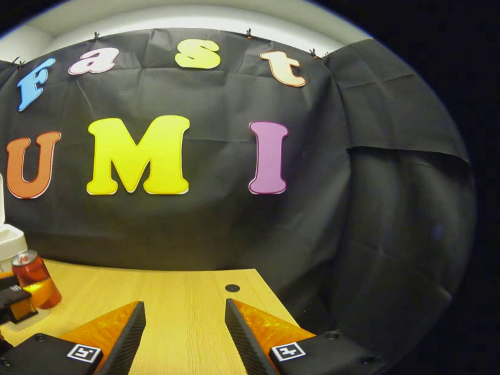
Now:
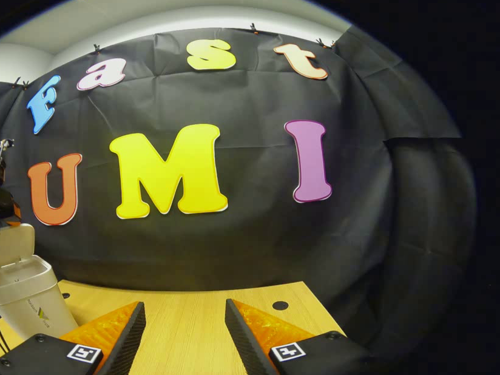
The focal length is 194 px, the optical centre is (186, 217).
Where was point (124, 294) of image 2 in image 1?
[86, 270]
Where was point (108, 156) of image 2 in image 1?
[86, 137]
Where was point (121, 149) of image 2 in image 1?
[98, 131]
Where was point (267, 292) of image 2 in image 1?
[221, 275]
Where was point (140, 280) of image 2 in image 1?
[101, 255]
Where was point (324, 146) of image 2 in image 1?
[284, 146]
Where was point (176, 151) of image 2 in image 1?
[148, 137]
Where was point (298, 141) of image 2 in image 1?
[260, 140]
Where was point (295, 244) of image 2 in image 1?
[248, 231]
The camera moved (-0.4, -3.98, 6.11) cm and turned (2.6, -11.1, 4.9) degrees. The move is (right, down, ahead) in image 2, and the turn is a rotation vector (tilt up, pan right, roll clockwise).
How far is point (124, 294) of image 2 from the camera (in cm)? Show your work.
Same point in image 1: (86, 270)
Lens distortion: too large to triangulate
Estimated depth ≈ 69.6 cm
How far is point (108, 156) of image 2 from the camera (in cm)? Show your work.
Same point in image 1: (86, 137)
Lens distortion: too large to triangulate
Estimated depth ≈ 61.0 cm
